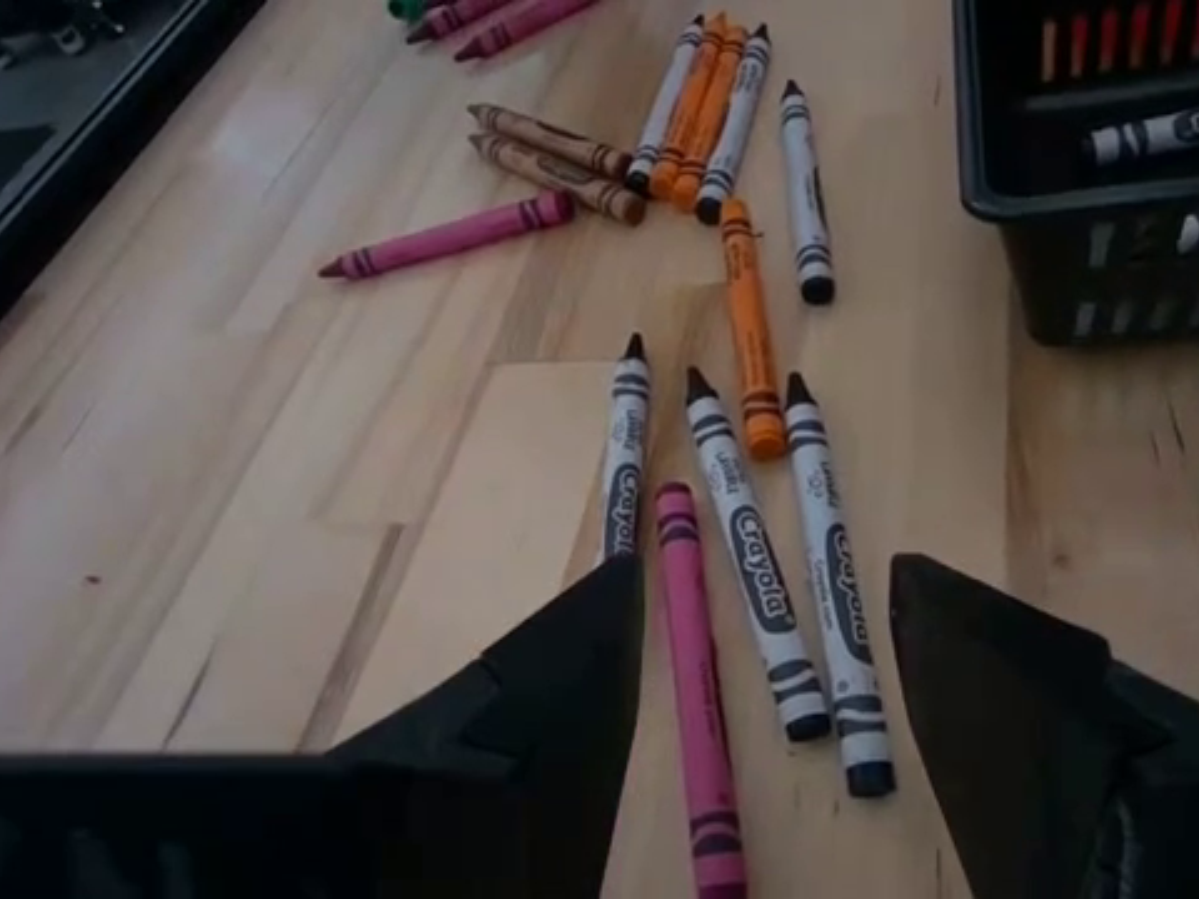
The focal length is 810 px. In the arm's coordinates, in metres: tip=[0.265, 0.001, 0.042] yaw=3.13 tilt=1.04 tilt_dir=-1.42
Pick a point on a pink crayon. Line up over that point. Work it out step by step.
Pink crayon: at (698, 675)
Going straight down, the gripper lands at: (830, 711)
Offset right in the picture ≈ -0.025 m
Offset up in the picture ≈ 0.010 m
Picture right, in the arm's axes = (cos(yaw), sin(yaw)) = (cos(3.13), sin(3.13)) = (-1.000, 0.012)
Picture up, in the arm's axes = (-sin(yaw), cos(yaw)) = (-0.012, -1.000)
Move = offset right * picture right + offset up * picture up = -0.025 * (-1.000, 0.012) + 0.010 * (-0.012, -1.000) = (0.025, -0.010) m
Target = tip + move = (0.265, 0.001) + (0.025, -0.010) = (0.290, -0.009) m
Distance to move = sqrt(0.025^2 + (-0.010)^2) = 0.027 m
Lined up already (within 0.02 m)? 0.027 >= 0.02, so no
